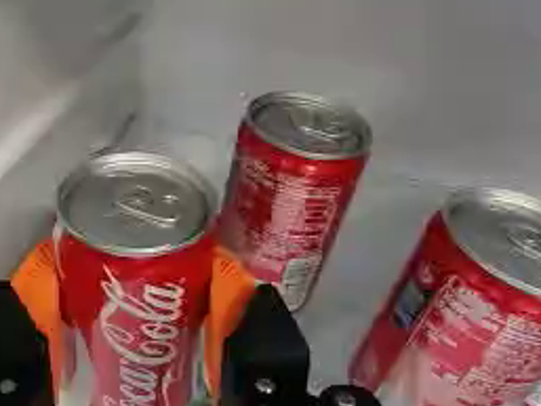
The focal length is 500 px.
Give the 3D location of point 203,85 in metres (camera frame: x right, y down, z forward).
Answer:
(-0.053, -0.093, 0.397)

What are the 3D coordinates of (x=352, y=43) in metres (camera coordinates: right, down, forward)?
(0.055, -0.112, 0.374)

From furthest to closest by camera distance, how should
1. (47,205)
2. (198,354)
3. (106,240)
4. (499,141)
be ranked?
(499,141)
(47,205)
(198,354)
(106,240)

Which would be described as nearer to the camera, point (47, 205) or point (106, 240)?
point (106, 240)

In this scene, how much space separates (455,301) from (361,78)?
236mm

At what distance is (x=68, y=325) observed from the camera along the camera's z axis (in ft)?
0.547

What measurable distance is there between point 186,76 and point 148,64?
0.032 metres

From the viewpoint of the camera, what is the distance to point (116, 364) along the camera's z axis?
171 millimetres

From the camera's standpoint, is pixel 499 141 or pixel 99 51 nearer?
pixel 99 51

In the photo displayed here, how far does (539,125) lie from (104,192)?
341mm

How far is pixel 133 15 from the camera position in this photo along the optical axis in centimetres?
33.3

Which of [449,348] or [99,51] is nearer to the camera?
[449,348]

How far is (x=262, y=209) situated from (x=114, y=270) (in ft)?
0.307

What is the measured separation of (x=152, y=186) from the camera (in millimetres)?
167

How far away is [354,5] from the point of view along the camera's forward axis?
0.359 metres

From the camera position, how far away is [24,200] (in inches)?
9.02

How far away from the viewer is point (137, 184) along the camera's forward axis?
166 mm

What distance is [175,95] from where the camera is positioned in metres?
0.402

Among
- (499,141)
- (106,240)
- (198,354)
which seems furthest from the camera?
(499,141)

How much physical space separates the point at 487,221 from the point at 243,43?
23.7 cm

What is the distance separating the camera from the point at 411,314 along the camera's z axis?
20.5 cm

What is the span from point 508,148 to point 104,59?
0.296 metres

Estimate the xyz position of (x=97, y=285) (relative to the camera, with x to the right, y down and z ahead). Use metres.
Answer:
(-0.053, 0.026, 0.149)
